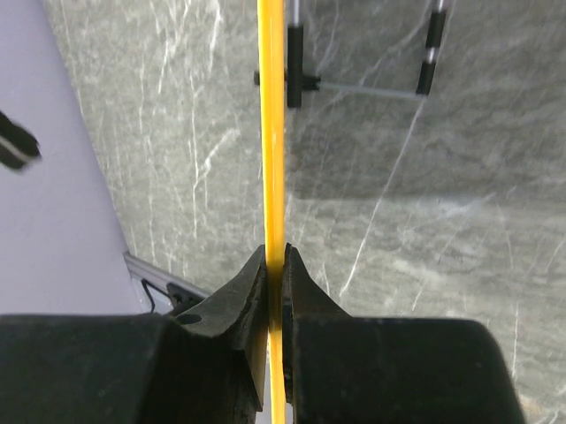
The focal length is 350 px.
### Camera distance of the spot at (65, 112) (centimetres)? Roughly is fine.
About 71 cm

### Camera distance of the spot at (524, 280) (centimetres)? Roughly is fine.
About 29 cm

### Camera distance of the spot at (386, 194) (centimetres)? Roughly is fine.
About 34 cm

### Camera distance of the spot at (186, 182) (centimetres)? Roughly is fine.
About 56 cm

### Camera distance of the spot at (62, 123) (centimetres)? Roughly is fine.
About 72 cm

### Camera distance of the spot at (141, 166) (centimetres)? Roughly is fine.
About 64 cm

